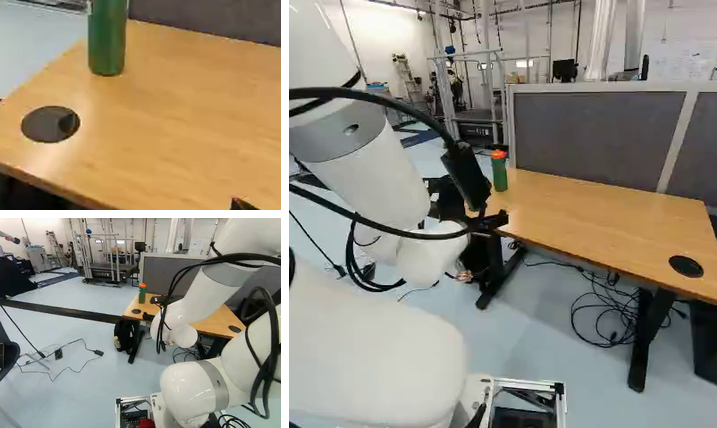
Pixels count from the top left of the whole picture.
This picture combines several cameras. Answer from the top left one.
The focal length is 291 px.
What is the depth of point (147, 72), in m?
0.616
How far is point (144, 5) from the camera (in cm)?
82.6
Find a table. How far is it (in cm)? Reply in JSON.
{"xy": [236, 124], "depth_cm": 49.2}
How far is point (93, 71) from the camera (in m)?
0.600
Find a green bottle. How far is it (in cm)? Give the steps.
Pixel: (109, 25)
Endpoints: (88, 9), (127, 9)
Size in pixels = 127 - 88 = 39 px
Actual size: about 6.9 cm
Distance = focal length * actual size / size in pixels = 291 * 6.9 / 39 = 51.5 cm
